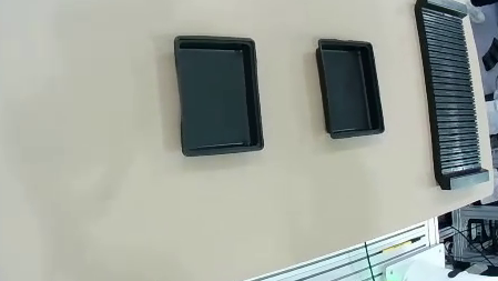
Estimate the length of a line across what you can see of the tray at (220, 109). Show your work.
True span ≈ 13.3 cm
Edges: (179, 96), (258, 90)
Span in the image = √((258 - 179)² + (96 - 90)²) = 79 px
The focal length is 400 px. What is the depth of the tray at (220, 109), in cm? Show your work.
Distance = focal length · true span / span in the image = 400 · 13.3 / 79 = 67.3 cm
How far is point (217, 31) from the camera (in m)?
0.65
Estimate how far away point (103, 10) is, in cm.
56.1
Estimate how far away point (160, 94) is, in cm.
60.8
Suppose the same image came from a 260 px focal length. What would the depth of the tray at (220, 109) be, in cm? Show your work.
Distance = focal length · true span / span in the image = 260 · 13.3 / 79 = 43.8 cm
